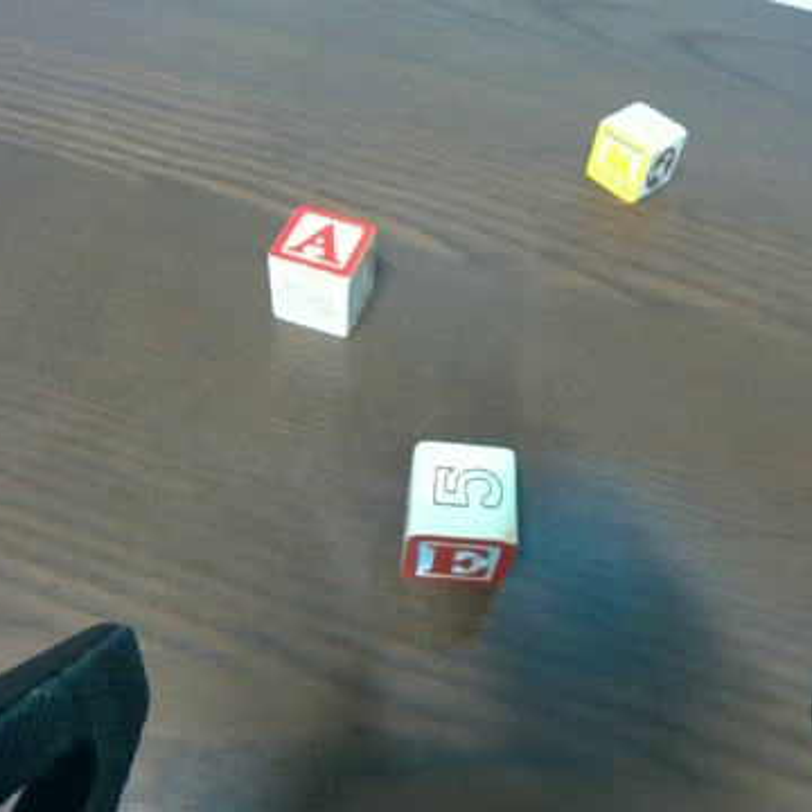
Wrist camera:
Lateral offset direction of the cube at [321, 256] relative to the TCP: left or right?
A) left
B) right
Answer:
A) left
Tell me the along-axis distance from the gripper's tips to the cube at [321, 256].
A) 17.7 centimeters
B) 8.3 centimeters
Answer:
A) 17.7 centimeters
